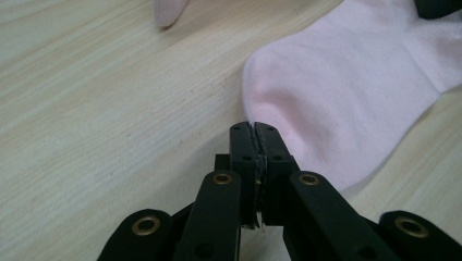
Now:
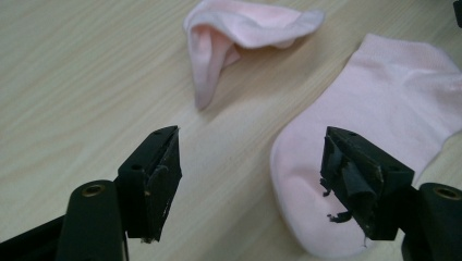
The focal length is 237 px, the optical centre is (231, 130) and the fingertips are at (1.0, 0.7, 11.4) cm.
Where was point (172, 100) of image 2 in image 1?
[126, 15]
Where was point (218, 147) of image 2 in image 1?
[177, 75]
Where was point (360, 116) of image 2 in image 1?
[353, 51]
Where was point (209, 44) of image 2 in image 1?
out of view
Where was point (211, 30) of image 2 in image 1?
out of view
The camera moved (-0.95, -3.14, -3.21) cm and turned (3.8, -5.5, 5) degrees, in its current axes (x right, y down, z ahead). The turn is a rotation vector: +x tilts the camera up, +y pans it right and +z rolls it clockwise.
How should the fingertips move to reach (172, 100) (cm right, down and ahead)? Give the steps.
Same point in image 1: (126, 15)
Lens distortion: small
Corrected for the turn = (126, 15) rotated by (-3.8, 5.5, -5) degrees = (146, 46)
Shift in y = 46 - 100 = -54 px
Pixels from centre = 46 - 130 = -84 px
Depth = (focal length * move down - pixels from centre * move ahead) / shift = (237 * (-3.14) - (-84) * (-3.21)) / (-54) = (-744.18 - 269.64) / (-54) = -1013.82 / (-54) = 18.8 cm
Right of the camera = (x - centre x) * depth / focal length = (172 - 231) * 18.8 / 237 = -4.7 cm
Down from the camera = (y - centre y) * depth / focal length = (100 - 130) * 18.8 / 237 = -2.4 cm
Offset = (right, down, depth) - fingertips = (-4.7, -2.4, 18.8) - (1.0, 0.7, 11.4) = (-5.7, -3.1, 7.4) cm
Is that point where the fingertips would close? no
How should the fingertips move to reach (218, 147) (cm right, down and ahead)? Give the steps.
Same point in image 1: (177, 75)
Lens distortion: small
Corrected for the turn = (177, 75) rotated by (-3.8, 5.5, -5) degrees = (197, 96)
Shift in y = 96 - 147 = -51 px
Pixels from centre = 96 - 130 = -34 px
Depth = (focal length * move down - pixels from centre * move ahead) / shift = (237 * (-3.14) - (-34) * (-3.21)) / (-51) = (-744.18 - 109.14) / (-51) = -853.32 / (-51) = 16.7 cm
Right of the camera = (x - centre x) * depth / focal length = (218 - 231) * 16.7 / 237 = -0.9 cm
Down from the camera = (y - centre y) * depth / focal length = (147 - 130) * 16.7 / 237 = 1.2 cm
Offset = (right, down, depth) - fingertips = (-0.9, 1.2, 16.7) - (1.0, 0.7, 11.4) = (-1.9, 0.5, 5.3) cm
Is that point where the fingertips would close? no
